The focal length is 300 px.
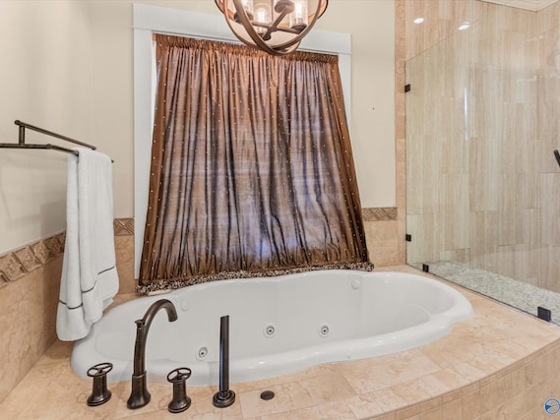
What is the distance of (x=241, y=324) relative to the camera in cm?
193

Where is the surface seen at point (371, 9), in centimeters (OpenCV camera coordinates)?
(71, -155, 232)

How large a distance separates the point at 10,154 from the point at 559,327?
2.39 meters

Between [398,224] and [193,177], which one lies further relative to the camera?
[398,224]

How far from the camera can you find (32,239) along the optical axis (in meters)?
1.27

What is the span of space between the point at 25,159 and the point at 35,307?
1.95 ft

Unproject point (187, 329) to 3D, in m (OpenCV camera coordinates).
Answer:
(-0.54, 0.69, 1.79)

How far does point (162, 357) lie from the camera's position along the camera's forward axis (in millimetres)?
1642

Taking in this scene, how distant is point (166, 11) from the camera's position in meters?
1.91

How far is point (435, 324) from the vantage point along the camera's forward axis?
1.35m

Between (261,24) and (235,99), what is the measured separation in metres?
0.74

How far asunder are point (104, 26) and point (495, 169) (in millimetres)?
2713

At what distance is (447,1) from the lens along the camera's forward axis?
243 centimetres

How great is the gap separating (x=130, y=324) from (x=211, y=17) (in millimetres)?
1899

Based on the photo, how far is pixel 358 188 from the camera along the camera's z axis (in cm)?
233

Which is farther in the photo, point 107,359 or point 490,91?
point 490,91

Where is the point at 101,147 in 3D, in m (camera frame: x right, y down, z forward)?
(-1.09, -0.39, 1.90)

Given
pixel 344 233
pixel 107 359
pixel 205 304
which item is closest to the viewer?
pixel 107 359

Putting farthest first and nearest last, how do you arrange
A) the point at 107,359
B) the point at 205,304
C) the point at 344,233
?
the point at 344,233 → the point at 205,304 → the point at 107,359

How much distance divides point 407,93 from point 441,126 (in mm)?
378

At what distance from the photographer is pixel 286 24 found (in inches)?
53.8

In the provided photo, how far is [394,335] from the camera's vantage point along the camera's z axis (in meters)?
1.25

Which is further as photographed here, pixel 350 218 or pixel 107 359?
pixel 350 218
